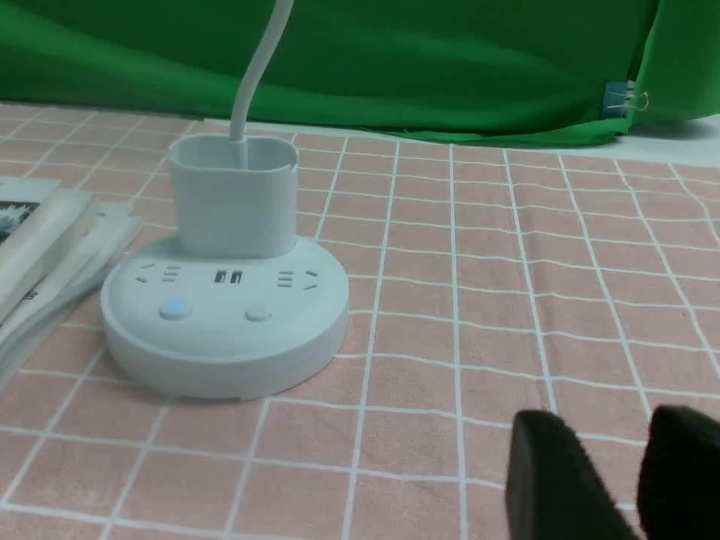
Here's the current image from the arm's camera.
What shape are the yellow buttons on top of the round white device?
They're round, but not yellow; one glows blue.
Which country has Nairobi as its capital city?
Nairobi is the capital of Kenya.
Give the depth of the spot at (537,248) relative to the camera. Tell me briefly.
Roughly 18.9 inches from the viewpoint.
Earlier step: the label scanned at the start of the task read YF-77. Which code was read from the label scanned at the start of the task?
YF-77
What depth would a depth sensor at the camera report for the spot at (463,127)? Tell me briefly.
Approximately 26.1 inches.
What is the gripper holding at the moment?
The gripper isn't holding anything.
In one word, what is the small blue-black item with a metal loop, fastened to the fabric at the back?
Clip
